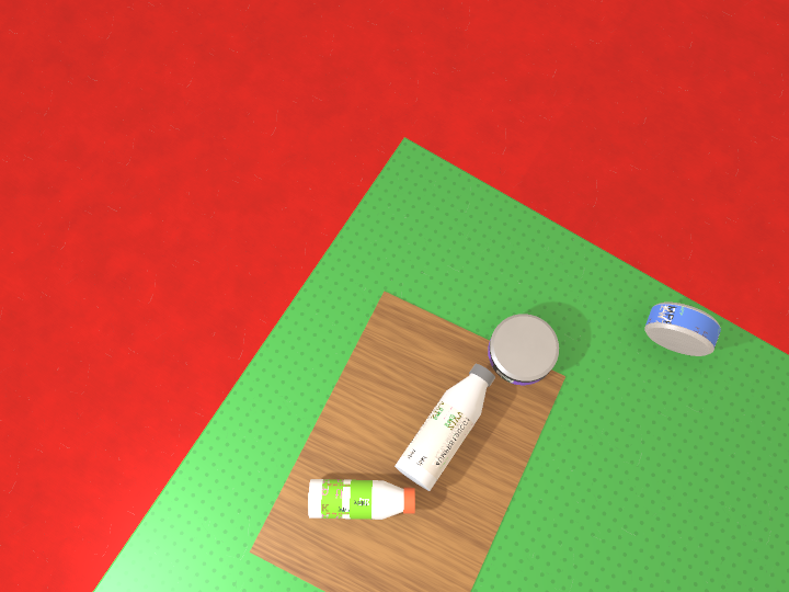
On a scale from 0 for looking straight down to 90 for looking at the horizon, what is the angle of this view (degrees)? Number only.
17
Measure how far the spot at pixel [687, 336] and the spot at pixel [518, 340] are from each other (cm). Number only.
19.9
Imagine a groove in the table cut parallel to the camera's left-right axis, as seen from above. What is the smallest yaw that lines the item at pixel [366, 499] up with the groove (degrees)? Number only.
1
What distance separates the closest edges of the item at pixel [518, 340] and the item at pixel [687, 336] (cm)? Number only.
10.9
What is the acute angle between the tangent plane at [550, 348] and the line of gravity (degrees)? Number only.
87
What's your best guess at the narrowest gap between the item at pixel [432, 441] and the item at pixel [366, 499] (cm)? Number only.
0.7
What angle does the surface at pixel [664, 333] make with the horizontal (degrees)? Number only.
89
